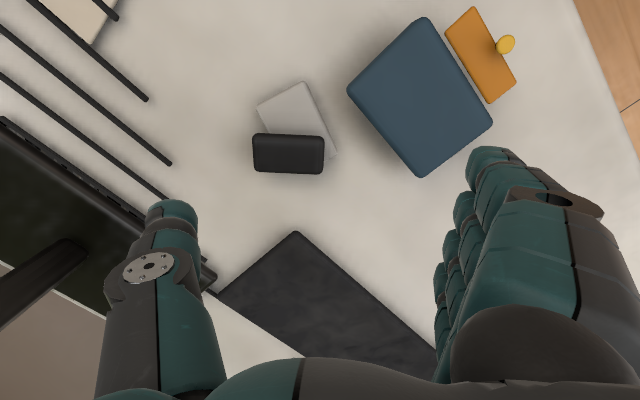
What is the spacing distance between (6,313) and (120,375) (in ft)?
1.248

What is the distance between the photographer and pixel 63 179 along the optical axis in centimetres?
35.3

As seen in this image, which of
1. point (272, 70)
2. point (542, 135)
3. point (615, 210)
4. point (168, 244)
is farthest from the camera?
point (615, 210)

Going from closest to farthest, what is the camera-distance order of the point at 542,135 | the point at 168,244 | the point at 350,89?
1. the point at 168,244
2. the point at 350,89
3. the point at 542,135

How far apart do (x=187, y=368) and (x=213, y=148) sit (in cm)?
31.9

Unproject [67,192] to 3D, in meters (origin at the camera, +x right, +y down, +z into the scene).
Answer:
(-0.346, -0.010, 0.361)

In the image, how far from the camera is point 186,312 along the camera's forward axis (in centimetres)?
9.2

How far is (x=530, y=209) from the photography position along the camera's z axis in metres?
0.076

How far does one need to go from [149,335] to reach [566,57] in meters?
0.454

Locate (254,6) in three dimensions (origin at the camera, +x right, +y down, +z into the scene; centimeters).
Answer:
(-7.0, -20.8, 28.3)

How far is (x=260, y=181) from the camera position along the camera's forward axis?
0.373 metres

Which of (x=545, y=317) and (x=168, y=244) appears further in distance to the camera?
(x=168, y=244)

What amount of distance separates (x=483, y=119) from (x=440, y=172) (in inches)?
3.79

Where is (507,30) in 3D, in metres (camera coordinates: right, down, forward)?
(0.208, -0.188, 0.292)

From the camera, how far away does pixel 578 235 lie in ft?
0.212

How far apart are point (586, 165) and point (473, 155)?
1.165ft

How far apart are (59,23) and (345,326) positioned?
1.857 ft

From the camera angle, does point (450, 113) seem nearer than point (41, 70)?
Yes

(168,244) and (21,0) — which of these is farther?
(21,0)

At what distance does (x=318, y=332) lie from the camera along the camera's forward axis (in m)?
0.487

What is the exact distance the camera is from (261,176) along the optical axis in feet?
1.213

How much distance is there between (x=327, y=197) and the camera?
384 millimetres

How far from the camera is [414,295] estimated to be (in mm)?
470
